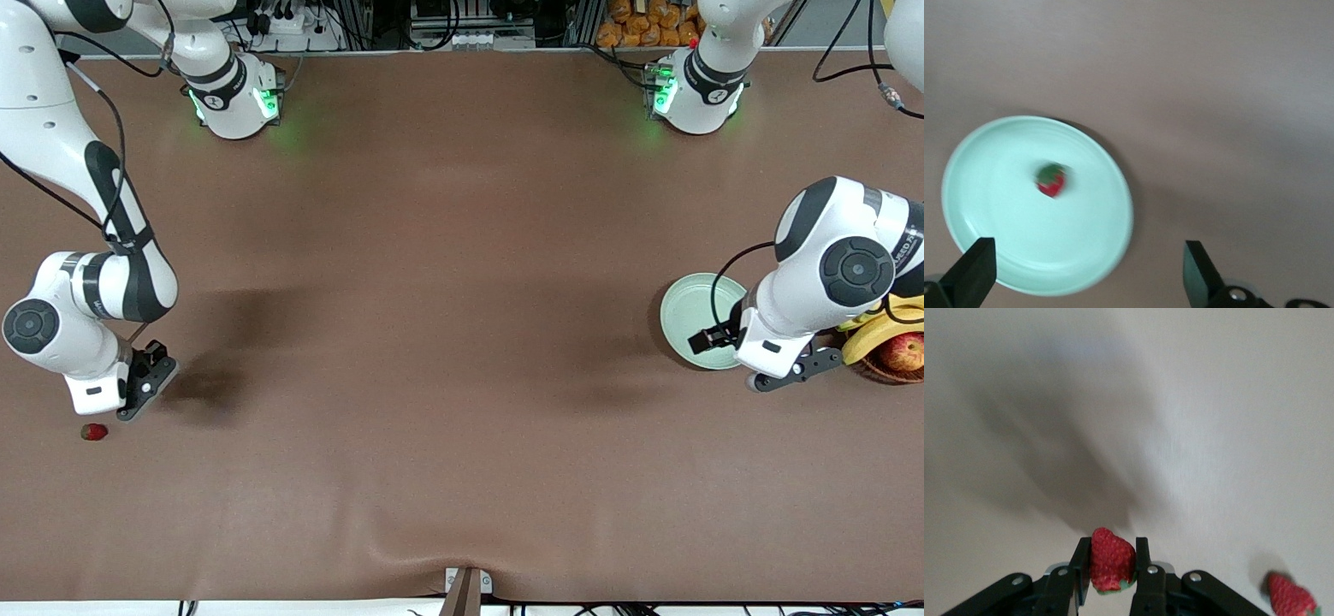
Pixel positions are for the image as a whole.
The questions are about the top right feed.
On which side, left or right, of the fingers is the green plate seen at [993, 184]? Left
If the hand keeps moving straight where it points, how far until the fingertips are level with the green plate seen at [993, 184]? 18.6 centimeters
